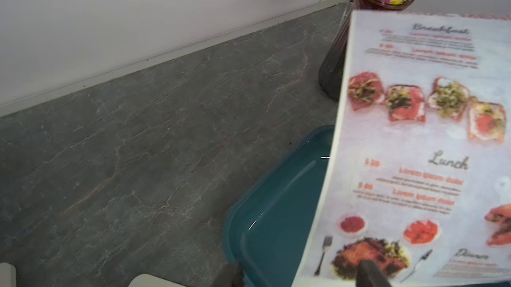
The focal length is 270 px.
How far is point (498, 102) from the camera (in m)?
0.120
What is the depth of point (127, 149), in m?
0.426
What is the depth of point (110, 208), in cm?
38.1
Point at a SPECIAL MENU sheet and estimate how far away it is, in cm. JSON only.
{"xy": [442, 203], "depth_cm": 12.6}
